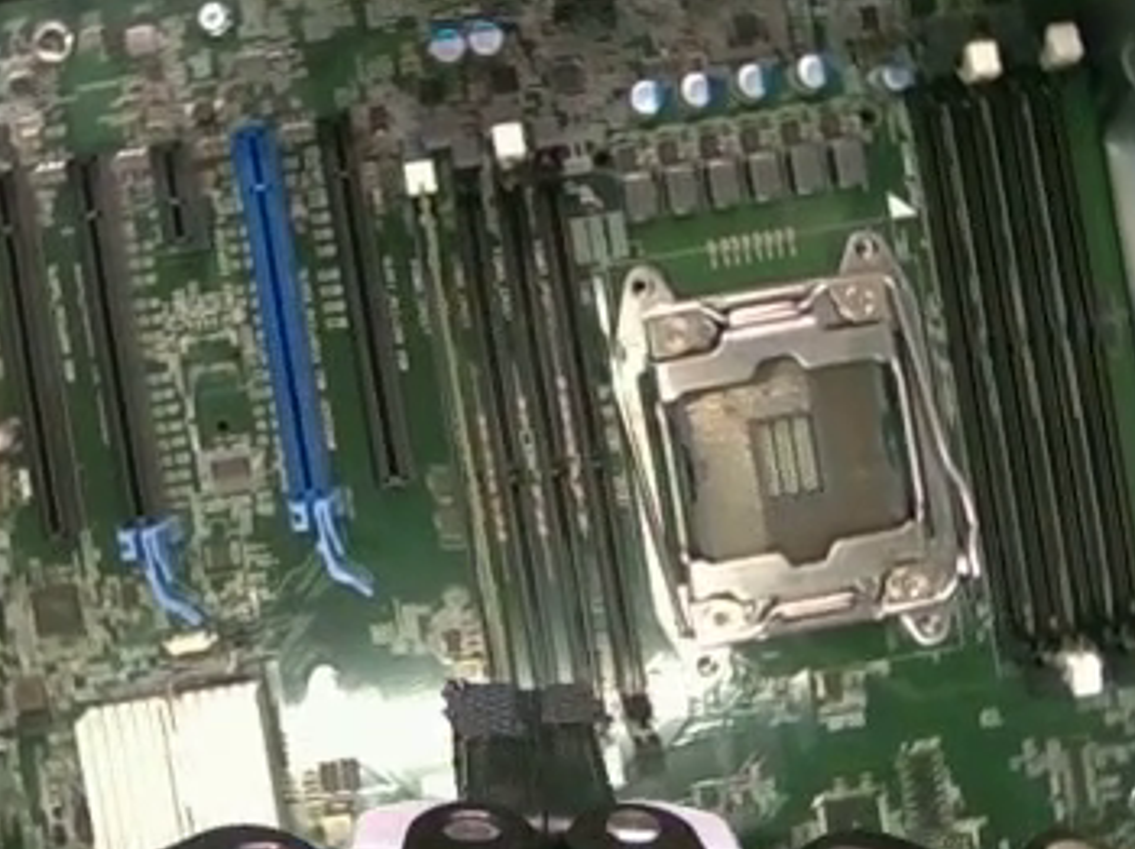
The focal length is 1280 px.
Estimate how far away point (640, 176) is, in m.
0.310
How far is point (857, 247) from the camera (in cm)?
31.7
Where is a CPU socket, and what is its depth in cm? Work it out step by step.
Location: (805, 494)
Opposite edges: (770, 290), (820, 627)
Span in the image = sqrt((820 - 770)^2 + (627 - 290)^2) = 341 px
True span ≈ 8.3 cm
Depth = focal length * true span / span in the image = 1280 * 8.3 / 341 = 31.2 cm
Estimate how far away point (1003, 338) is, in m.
0.314
